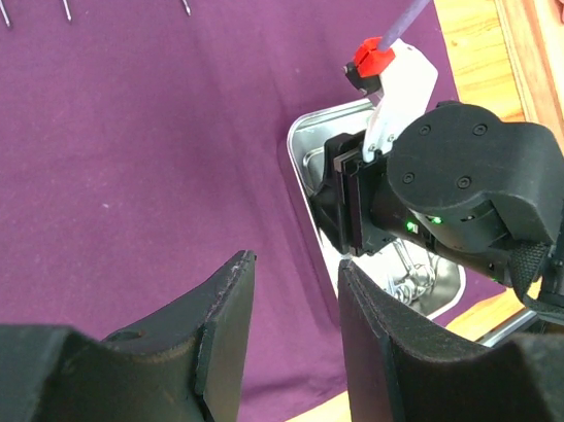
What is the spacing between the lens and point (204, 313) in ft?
0.29

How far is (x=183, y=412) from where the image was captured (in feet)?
0.21

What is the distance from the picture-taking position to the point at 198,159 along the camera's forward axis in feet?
1.22

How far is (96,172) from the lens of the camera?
1.107 ft

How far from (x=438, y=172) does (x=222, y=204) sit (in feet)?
0.77

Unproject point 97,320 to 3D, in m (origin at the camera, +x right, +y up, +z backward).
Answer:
(-0.152, -0.090, -0.334)

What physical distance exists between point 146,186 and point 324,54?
23.2cm

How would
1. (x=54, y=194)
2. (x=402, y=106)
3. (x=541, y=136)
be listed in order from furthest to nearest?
(x=54, y=194) → (x=402, y=106) → (x=541, y=136)

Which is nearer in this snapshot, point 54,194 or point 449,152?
point 449,152

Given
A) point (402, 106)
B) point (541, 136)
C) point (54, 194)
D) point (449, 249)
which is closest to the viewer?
point (541, 136)

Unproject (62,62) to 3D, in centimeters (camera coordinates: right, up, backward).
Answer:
(-17.9, 12.1, -33.1)

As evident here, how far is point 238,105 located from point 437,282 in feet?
0.98

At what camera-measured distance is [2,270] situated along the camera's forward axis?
0.31m

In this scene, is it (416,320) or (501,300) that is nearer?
(416,320)

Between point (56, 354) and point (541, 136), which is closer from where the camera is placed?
point (56, 354)

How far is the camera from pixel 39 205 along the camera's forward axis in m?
0.32

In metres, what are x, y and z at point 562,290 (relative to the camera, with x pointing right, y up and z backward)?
(0.142, -0.040, -0.197)

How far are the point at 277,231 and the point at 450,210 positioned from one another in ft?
0.79

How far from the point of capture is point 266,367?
0.39 metres

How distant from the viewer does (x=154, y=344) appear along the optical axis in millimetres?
64

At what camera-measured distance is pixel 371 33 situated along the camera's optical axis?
453 millimetres

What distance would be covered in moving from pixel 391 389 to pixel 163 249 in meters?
0.32

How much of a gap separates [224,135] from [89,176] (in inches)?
4.81
